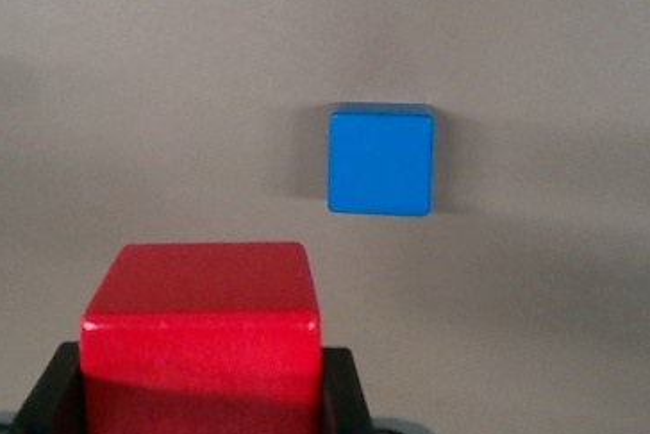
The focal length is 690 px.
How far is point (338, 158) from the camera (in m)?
0.33
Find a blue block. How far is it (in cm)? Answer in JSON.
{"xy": [381, 143], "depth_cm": 32.8}
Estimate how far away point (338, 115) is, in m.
0.33
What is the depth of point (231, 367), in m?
0.15
